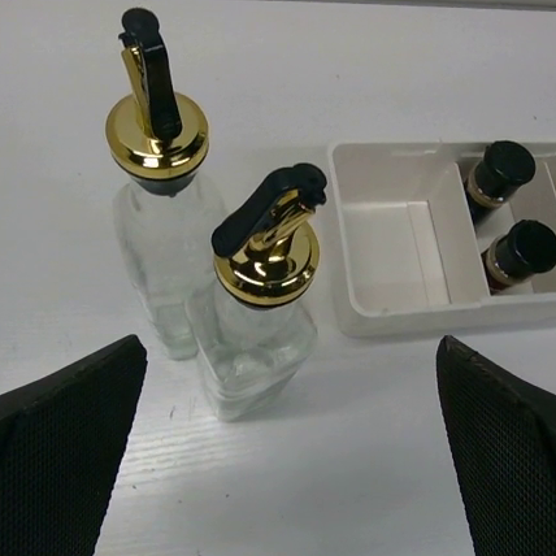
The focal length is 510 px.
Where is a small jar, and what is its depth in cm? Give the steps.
Position in the image: (529, 250)
Endpoints: (509, 231), (529, 278)
Apparent size = sqrt((529 - 509)**2 + (278 - 231)**2) = 51 px
Physical size ~ 3.7 cm
Distance = focal length * physical size / apparent size = 510 * 3.7 / 51 = 37.0 cm
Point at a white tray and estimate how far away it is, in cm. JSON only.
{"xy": [404, 250], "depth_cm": 47.0}
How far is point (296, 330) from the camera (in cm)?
23.0
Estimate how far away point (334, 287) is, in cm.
42.3
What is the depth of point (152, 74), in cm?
14.6
